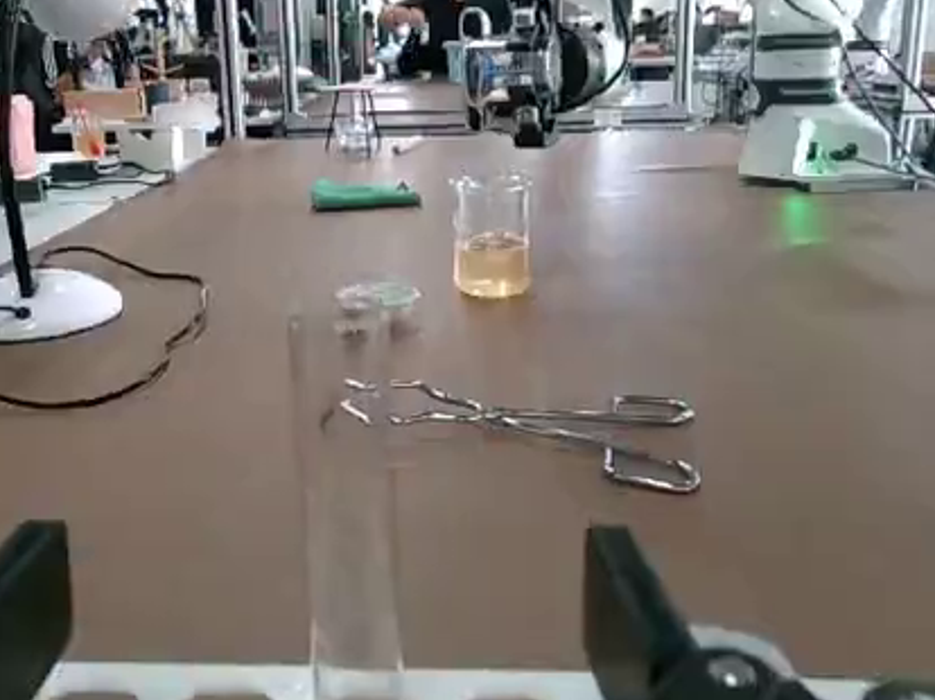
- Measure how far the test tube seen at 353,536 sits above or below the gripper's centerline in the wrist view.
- 0.110m down
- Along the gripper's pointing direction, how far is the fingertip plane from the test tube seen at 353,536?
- 0.232m
